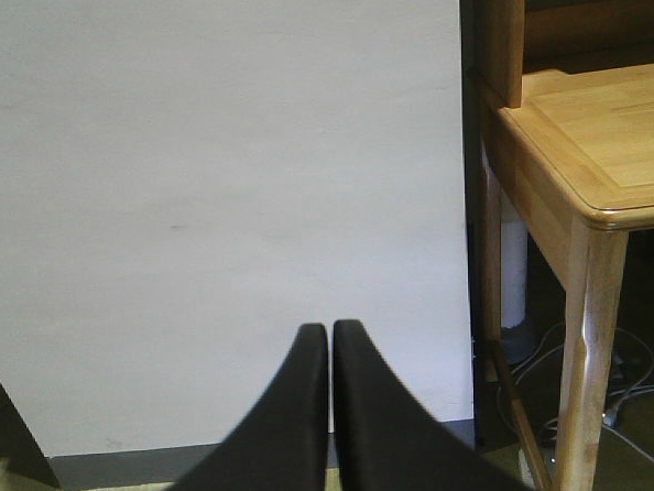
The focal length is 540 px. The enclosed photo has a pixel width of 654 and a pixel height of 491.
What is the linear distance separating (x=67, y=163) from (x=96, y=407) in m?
0.51

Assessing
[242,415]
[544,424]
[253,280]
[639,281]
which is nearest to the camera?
[253,280]

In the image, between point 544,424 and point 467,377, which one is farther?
point 544,424

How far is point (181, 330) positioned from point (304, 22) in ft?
1.85

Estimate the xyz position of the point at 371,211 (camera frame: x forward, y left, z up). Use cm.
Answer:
(83.8, -6.9, 5.2)

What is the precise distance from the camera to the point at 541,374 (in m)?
1.31

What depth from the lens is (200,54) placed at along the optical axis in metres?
0.71

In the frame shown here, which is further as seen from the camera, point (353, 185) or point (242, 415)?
point (242, 415)

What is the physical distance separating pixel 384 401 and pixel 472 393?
104.4 cm

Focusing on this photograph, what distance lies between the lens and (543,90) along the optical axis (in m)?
0.79

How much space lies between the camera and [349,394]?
0.291 ft

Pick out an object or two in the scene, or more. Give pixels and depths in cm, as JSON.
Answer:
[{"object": "white wall", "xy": [206, 203], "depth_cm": 82.9}]

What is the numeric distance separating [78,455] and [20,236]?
52.5cm

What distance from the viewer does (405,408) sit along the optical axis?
8.3 centimetres

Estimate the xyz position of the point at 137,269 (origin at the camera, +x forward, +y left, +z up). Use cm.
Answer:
(89.4, 30.9, -3.8)

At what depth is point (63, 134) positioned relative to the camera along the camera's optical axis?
0.77 meters

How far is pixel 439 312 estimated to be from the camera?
948 millimetres

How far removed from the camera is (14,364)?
100.5 cm
